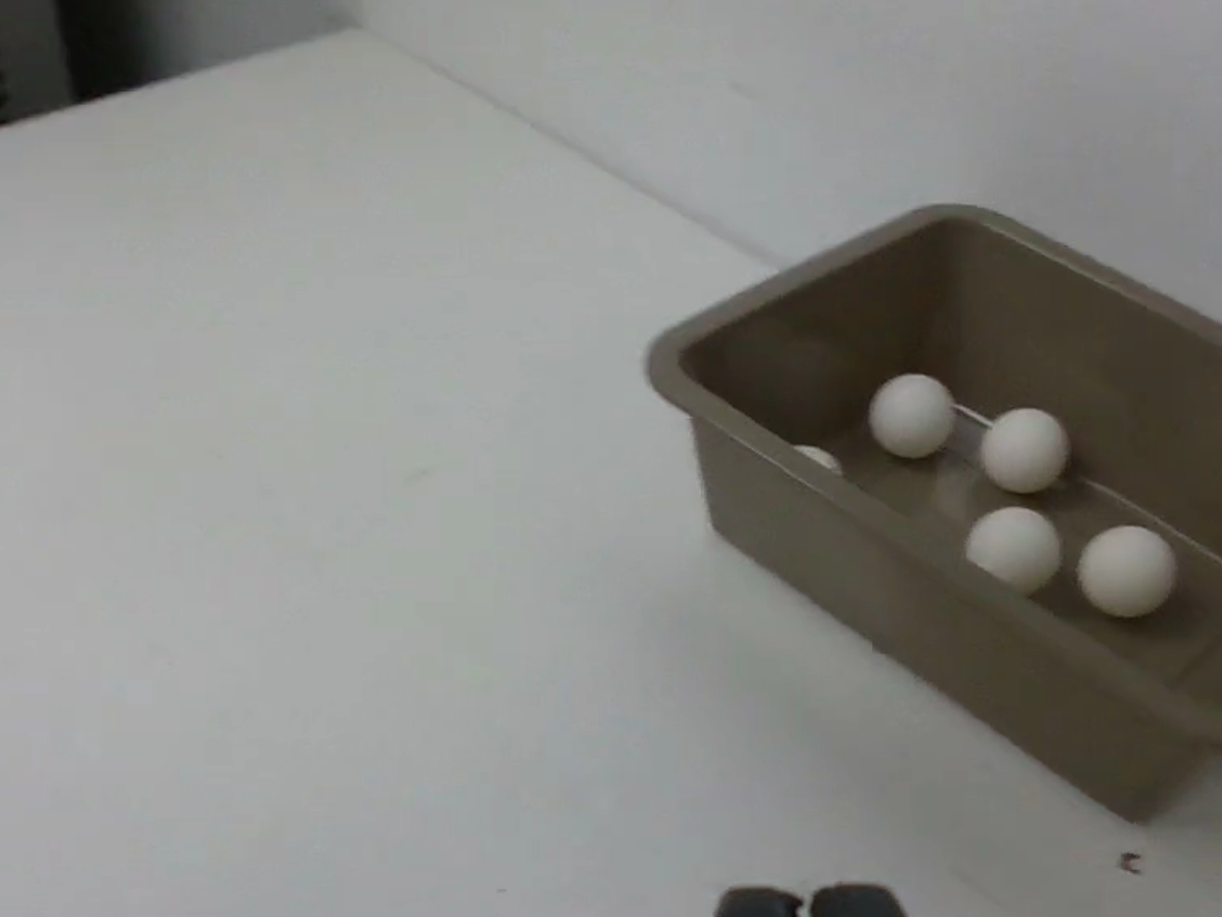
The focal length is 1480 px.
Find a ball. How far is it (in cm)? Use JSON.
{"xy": [1124, 566], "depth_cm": 63.2}
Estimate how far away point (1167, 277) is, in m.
0.681
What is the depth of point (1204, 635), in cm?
65.6
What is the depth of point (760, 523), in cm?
62.6
